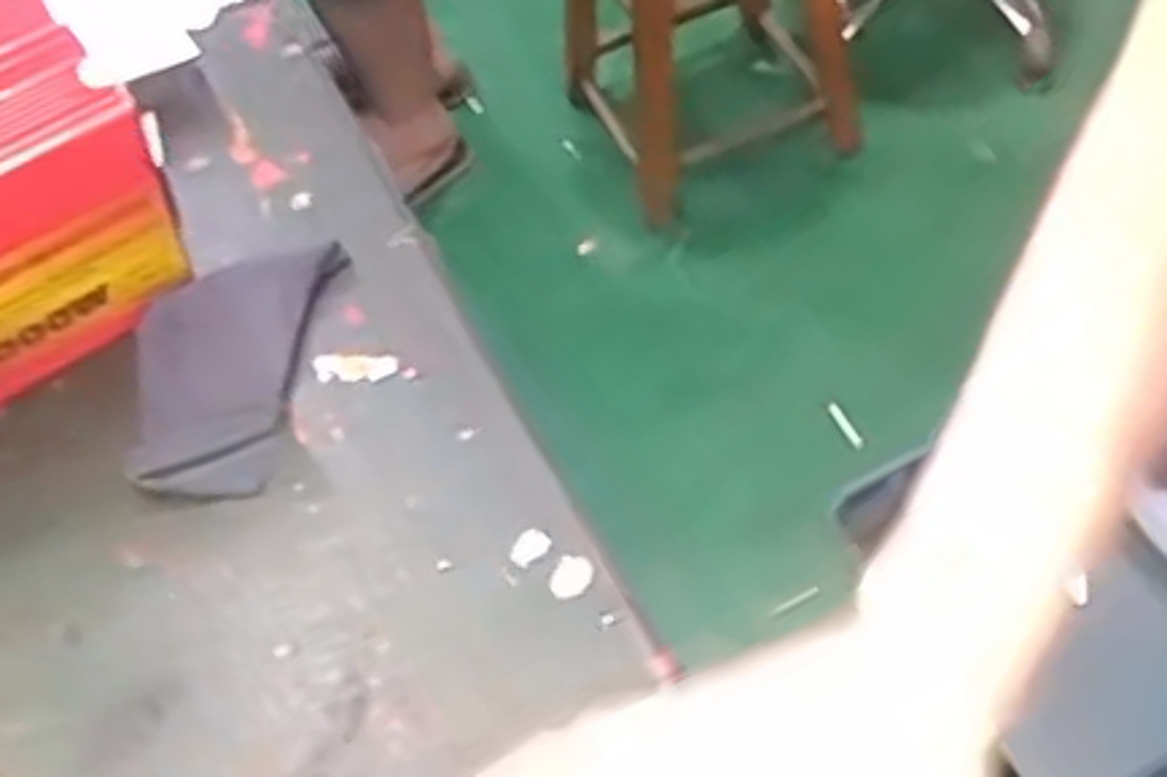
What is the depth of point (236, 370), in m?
0.640
